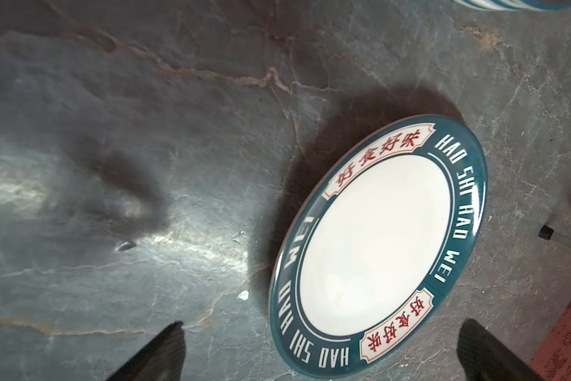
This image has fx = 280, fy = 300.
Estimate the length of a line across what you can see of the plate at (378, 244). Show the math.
Physical size: about 17.1 cm
Edges: (288, 363), (467, 128)
Size in pixels = sqrt((467 - 288)^2 + (363 - 128)^2) = 295 px
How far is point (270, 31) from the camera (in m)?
0.114
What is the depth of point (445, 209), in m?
0.211
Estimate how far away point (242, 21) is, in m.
0.108
